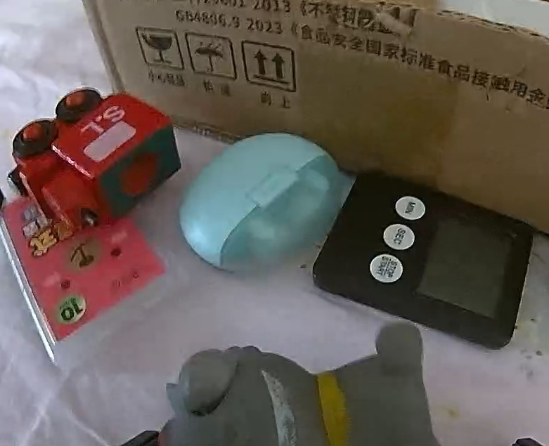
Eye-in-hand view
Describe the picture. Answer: Several small objects, including toys and a black device with round buttons, sit on a white cloth in front of a printed cardboard box.
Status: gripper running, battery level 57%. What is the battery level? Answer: The battery level is 57%.
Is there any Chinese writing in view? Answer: Yes, there is Chinese writing on the cardboard.
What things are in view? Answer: A cardboard box, a red and green toy vehicle, a pinkish-red card-like item, a light blue oval case, a black digital timer and a grey toy animal are on a white cloth.
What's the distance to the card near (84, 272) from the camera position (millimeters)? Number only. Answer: 175
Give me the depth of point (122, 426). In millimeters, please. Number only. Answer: 149
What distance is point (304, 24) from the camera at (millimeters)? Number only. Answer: 159
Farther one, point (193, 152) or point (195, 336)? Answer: point (193, 152)
